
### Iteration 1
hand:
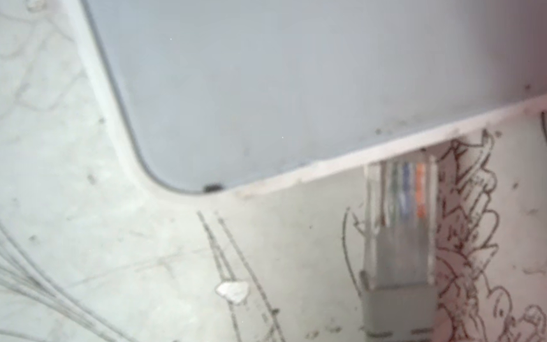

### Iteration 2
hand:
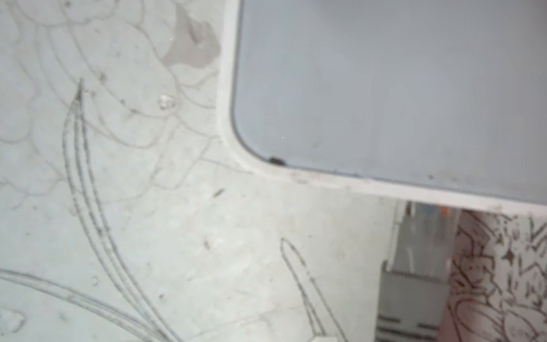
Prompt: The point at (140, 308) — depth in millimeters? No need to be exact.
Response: ~112 mm.

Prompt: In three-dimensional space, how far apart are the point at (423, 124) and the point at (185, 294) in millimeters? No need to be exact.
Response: ~69 mm.

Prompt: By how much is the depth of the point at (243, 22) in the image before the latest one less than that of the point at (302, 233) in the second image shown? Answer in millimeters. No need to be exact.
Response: 27 mm.

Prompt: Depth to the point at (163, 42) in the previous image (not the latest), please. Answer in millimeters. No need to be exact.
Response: ~75 mm.

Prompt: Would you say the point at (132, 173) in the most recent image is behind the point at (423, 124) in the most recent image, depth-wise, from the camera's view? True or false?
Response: True.

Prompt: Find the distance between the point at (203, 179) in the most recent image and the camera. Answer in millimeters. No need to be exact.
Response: ~104 mm.

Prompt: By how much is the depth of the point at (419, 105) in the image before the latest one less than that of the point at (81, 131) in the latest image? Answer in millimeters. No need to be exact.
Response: 46 mm.

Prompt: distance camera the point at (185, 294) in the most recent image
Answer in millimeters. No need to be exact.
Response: ~108 mm.

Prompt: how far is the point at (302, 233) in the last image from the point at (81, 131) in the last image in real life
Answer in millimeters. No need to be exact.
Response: ~54 mm.

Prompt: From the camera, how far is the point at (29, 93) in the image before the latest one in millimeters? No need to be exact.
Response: ~95 mm.

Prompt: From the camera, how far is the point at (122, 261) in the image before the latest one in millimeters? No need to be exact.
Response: ~98 mm.

